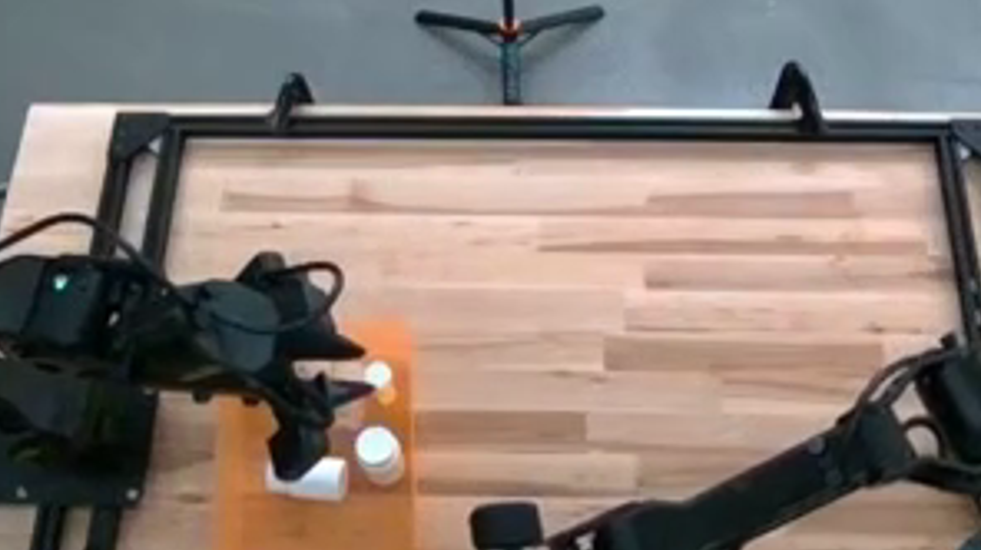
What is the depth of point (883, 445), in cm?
66.9
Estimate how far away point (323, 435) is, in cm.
77.2
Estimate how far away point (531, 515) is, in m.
0.900
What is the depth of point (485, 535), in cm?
87.6
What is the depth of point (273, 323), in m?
0.765
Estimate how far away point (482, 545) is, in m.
0.875
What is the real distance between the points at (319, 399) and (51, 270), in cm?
21.1
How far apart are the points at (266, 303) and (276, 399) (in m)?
0.078
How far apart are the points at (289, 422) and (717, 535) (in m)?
0.316
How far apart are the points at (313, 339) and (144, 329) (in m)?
0.118
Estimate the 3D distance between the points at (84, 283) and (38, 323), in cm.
3.9
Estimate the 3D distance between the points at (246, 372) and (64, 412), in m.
0.235
